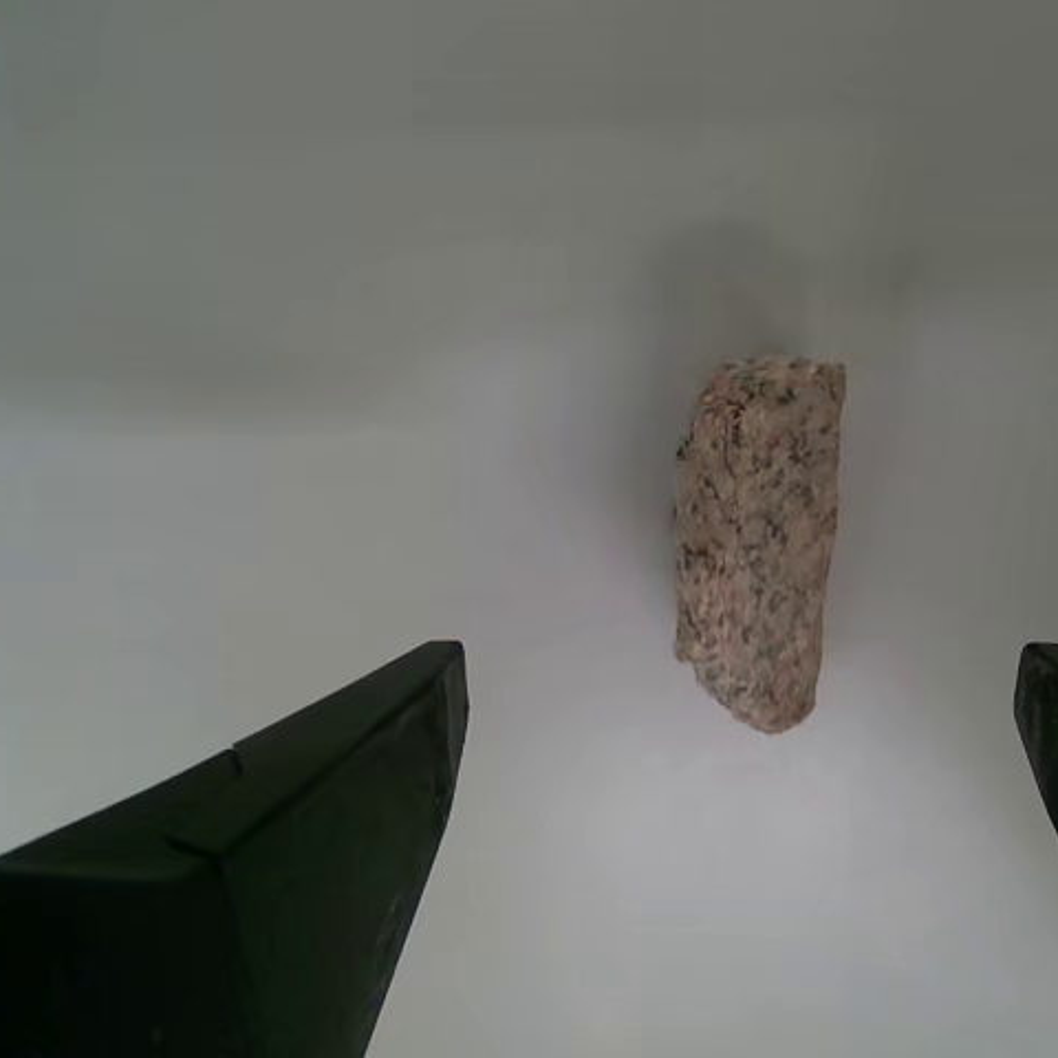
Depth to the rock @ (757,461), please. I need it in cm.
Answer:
12.8 centimeters
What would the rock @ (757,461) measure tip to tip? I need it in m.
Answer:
0.057 meters
